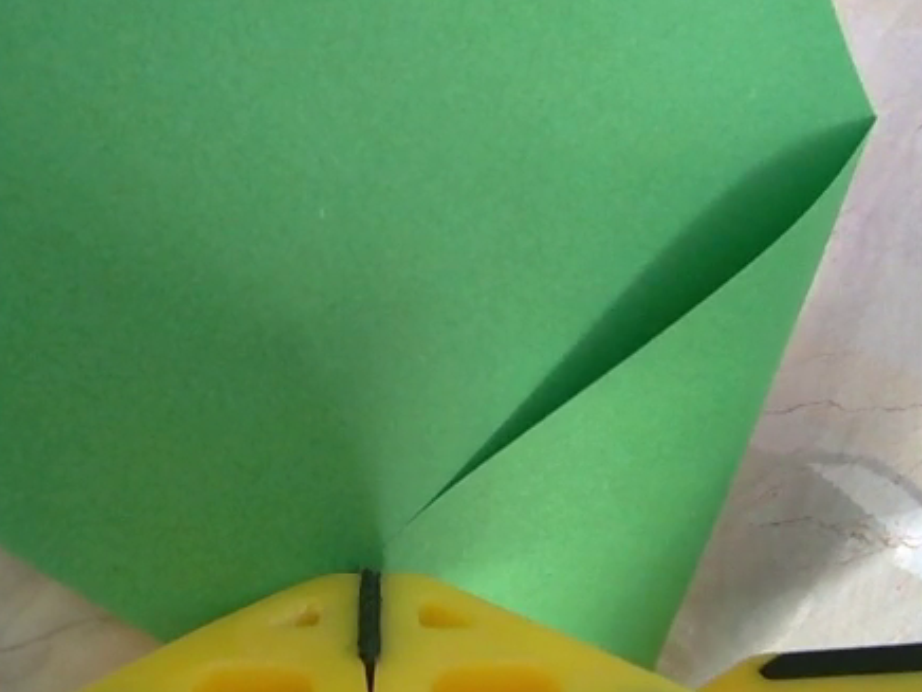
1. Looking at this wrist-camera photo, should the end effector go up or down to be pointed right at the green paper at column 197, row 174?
Up.
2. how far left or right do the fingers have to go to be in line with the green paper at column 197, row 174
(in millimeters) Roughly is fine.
Left 14 millimeters.
